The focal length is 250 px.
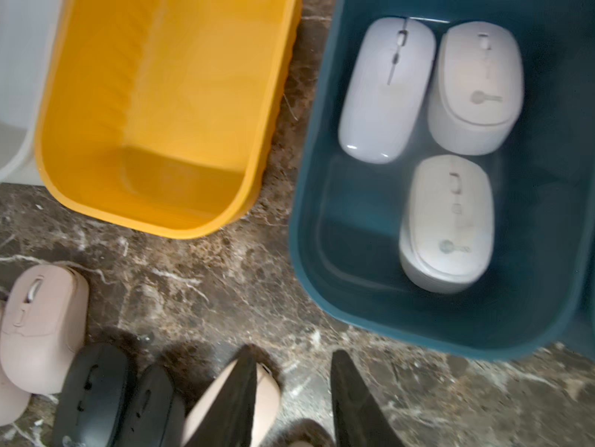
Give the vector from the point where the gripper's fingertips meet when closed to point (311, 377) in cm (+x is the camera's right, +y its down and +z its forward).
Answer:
(1.3, 7.2, 11.8)

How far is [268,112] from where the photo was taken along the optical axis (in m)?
0.16

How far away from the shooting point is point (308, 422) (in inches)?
8.33

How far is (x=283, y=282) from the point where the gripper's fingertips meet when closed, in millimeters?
124

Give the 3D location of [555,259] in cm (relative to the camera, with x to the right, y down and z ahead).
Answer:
(15.9, 2.0, 15.8)

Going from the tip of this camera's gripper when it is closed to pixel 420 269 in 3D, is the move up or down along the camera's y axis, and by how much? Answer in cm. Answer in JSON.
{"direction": "up", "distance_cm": 1.9}

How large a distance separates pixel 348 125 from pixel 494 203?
12.8 centimetres

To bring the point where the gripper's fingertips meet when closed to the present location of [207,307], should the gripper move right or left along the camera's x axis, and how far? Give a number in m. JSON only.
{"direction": "left", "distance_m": 0.080}

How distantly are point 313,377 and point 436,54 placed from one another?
0.889 ft

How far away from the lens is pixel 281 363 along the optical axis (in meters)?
0.22

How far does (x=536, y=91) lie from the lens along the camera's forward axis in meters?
0.19

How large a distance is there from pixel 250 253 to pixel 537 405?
0.828 feet

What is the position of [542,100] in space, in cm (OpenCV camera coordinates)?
(17.5, -8.2, 18.2)

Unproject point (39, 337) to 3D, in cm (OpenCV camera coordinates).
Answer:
(-21.3, 8.7, 20.2)

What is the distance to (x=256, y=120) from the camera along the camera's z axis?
221mm

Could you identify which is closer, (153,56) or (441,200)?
(441,200)

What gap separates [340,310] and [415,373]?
0.366 feet

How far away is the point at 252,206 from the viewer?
0.22 m

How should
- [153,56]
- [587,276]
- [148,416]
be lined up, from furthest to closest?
[153,56]
[148,416]
[587,276]

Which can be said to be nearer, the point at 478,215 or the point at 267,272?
the point at 478,215

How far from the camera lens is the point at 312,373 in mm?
213

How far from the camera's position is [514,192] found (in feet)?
0.64

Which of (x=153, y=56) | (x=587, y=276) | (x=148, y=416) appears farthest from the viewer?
(x=153, y=56)

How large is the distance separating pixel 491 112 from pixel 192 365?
304mm

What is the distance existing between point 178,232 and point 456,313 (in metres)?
0.20

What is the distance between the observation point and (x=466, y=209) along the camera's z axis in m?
0.18
